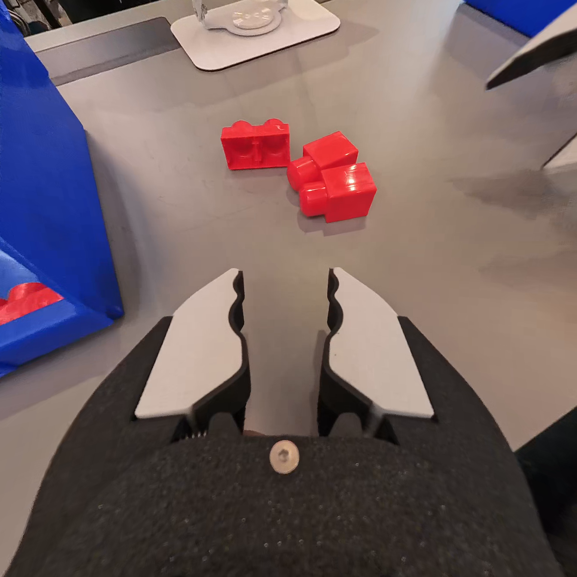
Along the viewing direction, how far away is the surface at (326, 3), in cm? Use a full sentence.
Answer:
In this image, the depth of the surface at (326, 3) is roughly 39.0 centimetres.
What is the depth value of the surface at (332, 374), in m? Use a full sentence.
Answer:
Relative to the camera, the surface at (332, 374) sits at a depth of 0.070 metres.
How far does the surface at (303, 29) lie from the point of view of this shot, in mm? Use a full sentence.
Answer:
In camera coordinates, the surface at (303, 29) has a depth of 352 millimetres.
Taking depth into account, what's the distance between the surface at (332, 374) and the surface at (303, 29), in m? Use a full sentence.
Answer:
The surface at (332, 374) and the surface at (303, 29) sit about 0.491 metres from each other.
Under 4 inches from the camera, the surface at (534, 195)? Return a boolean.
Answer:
False
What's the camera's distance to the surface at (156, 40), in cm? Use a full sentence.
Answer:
From the lens, the surface at (156, 40) is about 37.0 centimetres away.
